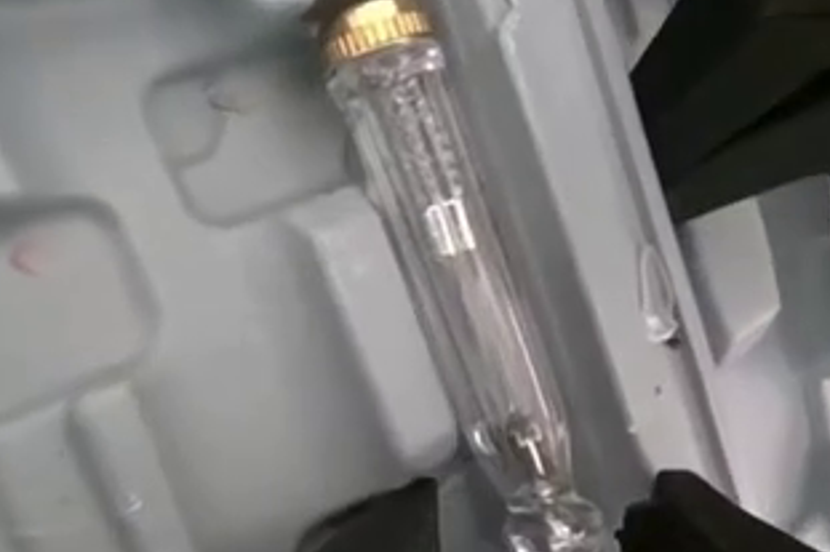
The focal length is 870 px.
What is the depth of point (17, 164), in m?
0.079
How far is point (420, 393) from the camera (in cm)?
10.6
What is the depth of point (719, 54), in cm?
11.3
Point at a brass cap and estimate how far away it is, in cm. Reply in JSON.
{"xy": [380, 22], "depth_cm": 9.3}
